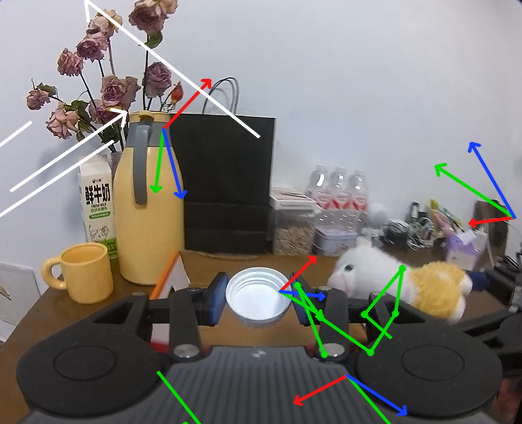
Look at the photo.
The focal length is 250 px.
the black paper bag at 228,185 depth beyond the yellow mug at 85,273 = 237 mm
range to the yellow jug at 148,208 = 385 mm
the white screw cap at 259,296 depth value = 128 mm
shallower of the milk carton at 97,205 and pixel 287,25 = The milk carton at 97,205
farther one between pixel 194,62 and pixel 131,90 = Pixel 194,62
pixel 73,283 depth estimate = 310 mm
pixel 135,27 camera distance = 495 mm
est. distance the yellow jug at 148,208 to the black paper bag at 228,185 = 209 mm
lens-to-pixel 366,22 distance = 599 mm
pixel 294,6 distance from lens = 559 mm
